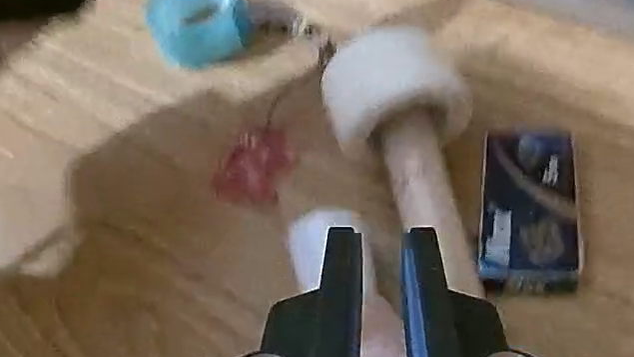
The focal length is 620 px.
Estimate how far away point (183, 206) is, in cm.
18.5
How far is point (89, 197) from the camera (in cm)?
19.2
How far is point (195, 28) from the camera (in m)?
0.22
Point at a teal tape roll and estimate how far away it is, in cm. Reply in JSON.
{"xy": [197, 17], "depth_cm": 22.3}
